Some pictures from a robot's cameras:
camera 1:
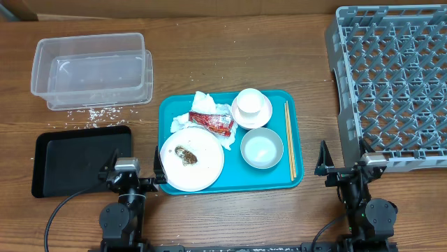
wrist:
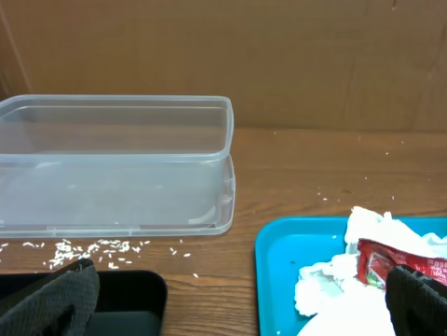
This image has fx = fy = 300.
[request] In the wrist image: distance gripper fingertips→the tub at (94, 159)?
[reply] 0.258 metres
